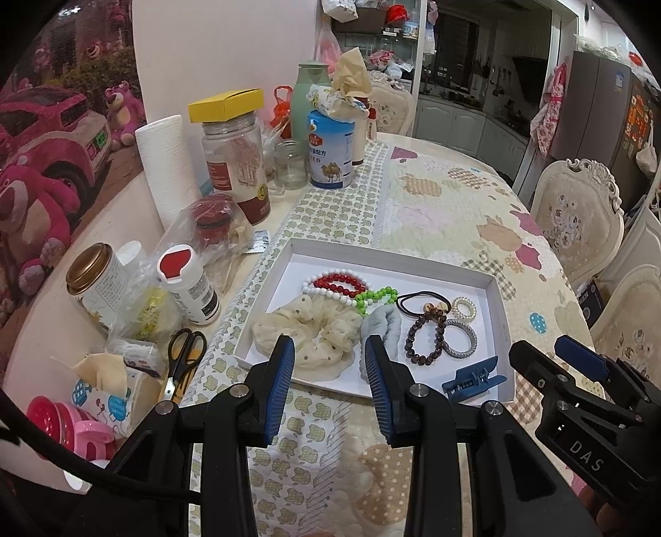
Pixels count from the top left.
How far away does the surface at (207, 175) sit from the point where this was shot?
Around 40.9 cm.

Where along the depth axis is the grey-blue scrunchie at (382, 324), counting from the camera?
Around 27.1 cm.

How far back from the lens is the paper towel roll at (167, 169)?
Around 30.8 cm.

